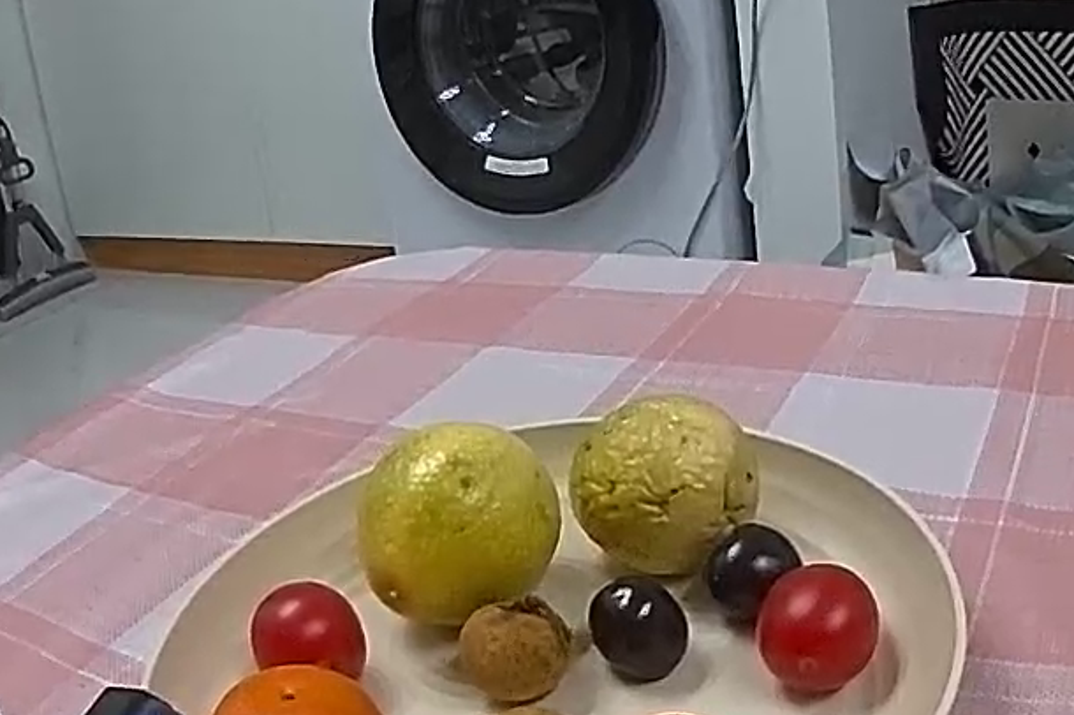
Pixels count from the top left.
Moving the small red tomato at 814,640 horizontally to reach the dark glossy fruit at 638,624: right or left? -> left
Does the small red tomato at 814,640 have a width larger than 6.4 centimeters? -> no
